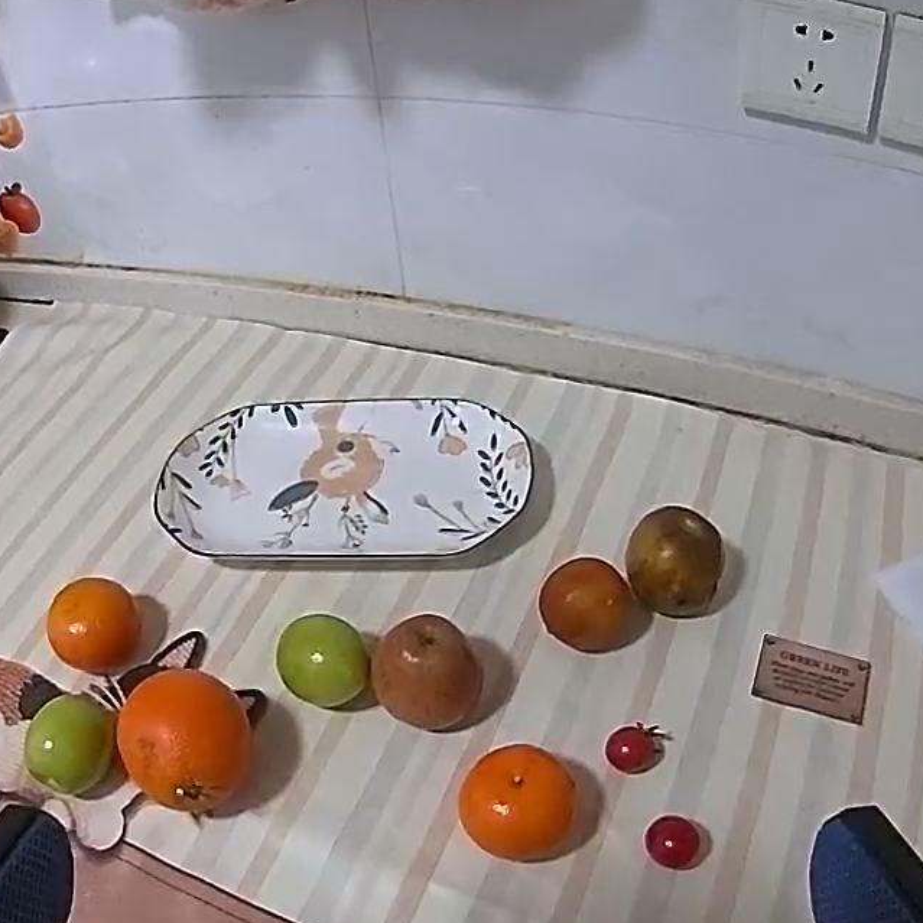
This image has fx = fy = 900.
Would a sticker reading 'bigger of the pair' be misplaced if it went on the oval plate at (215, 525) rather than the brown pear-like fruit at (426, 669)?
No

In a mirror-image copy of this picture, where would the brown pear-like fruit at (426, 669) be relative to the green apple: left or right?
Left

If a sheet were pulled sideways across the picture so it covered the brown pear-like fruit at (426, 669) before the green apple, which side would it come from, left or right?
Right

Is the oval plate at (215, 525) more likely than the brown pear-like fruit at (426, 669) to fit entirely within the robot hand?
No

